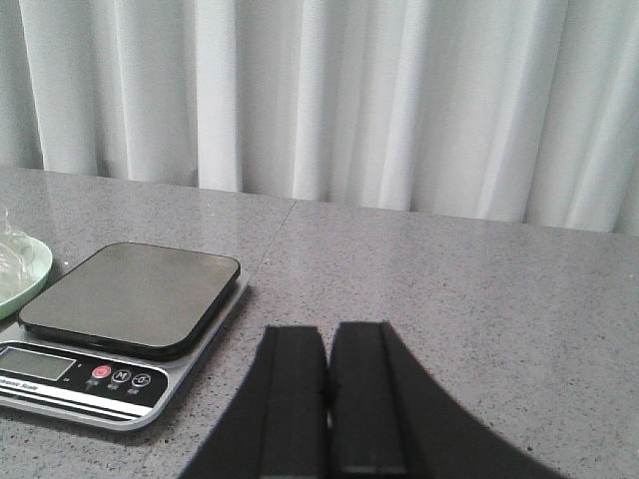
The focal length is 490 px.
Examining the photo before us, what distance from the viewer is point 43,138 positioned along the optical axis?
76.4 cm

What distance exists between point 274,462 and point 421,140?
67.0 cm

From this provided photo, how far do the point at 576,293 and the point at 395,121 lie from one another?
31.2 cm

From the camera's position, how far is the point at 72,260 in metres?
0.523

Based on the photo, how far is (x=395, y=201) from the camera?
72.0cm

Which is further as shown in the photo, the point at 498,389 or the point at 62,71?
the point at 62,71

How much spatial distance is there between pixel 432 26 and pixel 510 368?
0.437m

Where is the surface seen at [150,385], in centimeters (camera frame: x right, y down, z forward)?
(-11.1, 10.5, 33.0)

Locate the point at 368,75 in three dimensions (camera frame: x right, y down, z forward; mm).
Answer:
(73, -212, 683)

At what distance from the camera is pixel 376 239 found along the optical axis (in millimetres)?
620

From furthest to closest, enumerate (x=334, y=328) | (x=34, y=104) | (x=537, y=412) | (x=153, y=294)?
(x=34, y=104) > (x=334, y=328) > (x=153, y=294) > (x=537, y=412)

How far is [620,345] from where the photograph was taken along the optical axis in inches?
17.34

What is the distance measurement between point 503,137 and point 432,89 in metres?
0.115

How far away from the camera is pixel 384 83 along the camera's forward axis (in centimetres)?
67.6

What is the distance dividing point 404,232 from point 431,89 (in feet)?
0.656

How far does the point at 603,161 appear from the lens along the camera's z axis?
0.653 meters

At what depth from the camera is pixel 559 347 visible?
432mm

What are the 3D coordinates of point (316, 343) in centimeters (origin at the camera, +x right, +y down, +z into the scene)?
(0.0, 2.4, 10.1)

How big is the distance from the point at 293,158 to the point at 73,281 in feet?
1.274

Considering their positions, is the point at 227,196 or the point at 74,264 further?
the point at 227,196

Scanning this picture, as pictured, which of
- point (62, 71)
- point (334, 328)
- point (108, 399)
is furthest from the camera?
point (62, 71)

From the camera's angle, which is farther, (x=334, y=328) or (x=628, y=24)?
(x=628, y=24)

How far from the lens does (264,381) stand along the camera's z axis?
0.287 feet
